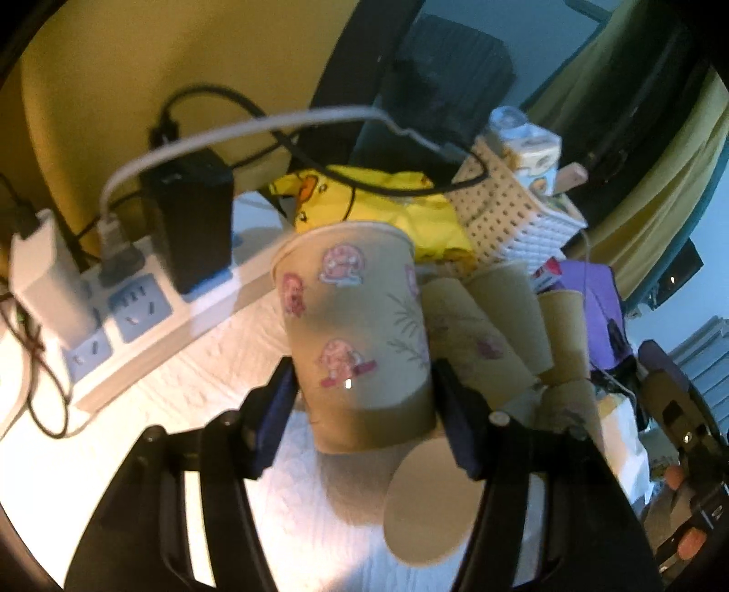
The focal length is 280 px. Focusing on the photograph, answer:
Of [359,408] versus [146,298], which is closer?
[359,408]

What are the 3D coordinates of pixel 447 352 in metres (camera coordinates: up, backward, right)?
(-0.030, -0.137, 0.043)

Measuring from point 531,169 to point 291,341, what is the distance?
7.58 inches

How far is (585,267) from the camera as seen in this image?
305 mm

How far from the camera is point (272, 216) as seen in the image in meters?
0.183

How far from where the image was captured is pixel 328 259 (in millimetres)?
103

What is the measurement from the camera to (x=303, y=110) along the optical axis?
14.3 cm

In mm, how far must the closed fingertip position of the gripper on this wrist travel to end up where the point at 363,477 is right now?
70

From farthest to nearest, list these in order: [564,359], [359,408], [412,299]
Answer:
[564,359] > [412,299] > [359,408]

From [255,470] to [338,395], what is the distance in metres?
0.040

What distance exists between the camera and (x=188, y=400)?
12.3 cm

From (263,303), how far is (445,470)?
5.66 inches

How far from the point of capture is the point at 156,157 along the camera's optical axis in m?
0.074

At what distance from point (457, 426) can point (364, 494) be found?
0.295 feet

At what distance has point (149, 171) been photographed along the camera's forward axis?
81 millimetres

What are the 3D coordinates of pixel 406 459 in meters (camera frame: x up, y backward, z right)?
(-0.093, -0.137, 0.024)

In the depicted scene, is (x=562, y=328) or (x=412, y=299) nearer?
(x=412, y=299)

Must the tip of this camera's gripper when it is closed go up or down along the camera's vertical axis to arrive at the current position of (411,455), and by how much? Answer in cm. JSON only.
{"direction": "down", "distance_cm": 5.4}

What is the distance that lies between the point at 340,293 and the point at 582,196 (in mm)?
888

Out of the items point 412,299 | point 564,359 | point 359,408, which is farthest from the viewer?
point 564,359

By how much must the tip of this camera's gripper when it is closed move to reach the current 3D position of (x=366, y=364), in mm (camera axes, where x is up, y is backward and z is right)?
(11, 37, 1)

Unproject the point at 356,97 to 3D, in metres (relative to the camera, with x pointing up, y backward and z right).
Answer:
(0.149, -0.173, -0.004)

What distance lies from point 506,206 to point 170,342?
0.772 feet

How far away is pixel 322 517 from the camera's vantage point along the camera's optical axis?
113 millimetres

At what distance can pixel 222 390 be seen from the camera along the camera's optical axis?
0.134m

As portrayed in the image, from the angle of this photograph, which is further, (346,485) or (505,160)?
(505,160)

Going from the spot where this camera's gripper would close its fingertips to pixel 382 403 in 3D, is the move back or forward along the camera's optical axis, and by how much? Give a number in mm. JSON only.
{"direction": "back", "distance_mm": 40}
